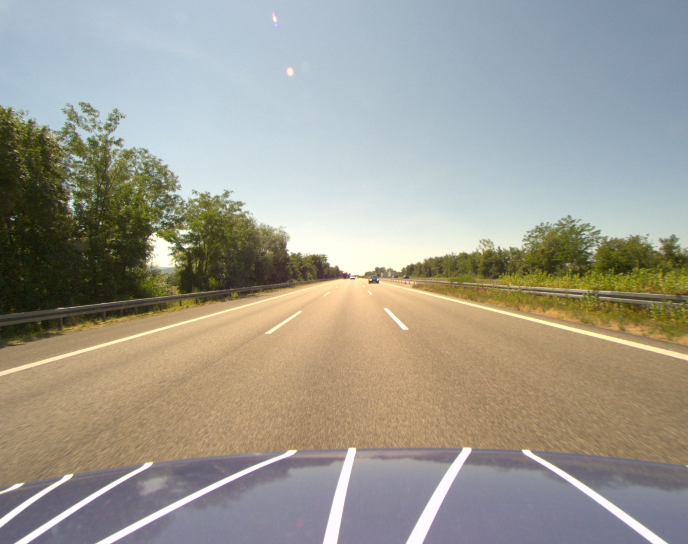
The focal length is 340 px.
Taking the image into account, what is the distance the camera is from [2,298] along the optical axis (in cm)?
1335

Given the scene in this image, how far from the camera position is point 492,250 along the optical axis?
7339 cm

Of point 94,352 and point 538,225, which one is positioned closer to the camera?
point 94,352

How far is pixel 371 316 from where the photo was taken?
42.8 ft

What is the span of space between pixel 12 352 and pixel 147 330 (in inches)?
137

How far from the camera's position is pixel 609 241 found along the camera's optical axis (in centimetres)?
3946

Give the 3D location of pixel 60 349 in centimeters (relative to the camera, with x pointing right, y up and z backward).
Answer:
(-740, -202, -904)

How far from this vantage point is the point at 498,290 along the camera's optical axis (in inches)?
720

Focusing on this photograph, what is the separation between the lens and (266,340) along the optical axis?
8.94m

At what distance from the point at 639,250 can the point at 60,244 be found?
5159 cm

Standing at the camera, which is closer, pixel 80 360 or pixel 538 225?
pixel 80 360

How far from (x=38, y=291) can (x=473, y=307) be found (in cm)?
1891

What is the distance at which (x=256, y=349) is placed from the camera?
7896 mm

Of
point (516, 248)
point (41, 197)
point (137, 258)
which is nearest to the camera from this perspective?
point (41, 197)

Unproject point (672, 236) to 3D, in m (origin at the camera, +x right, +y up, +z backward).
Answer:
(35.32, 3.77, -35.50)

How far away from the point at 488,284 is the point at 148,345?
18801mm

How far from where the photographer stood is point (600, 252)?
40224mm

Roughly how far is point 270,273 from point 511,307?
148 feet

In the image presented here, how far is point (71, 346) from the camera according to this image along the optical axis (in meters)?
9.38

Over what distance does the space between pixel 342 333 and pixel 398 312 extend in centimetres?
518

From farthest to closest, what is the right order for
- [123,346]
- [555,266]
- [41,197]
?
[555,266] → [41,197] → [123,346]

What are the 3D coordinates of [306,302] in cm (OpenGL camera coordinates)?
(-228, -194, -2125)
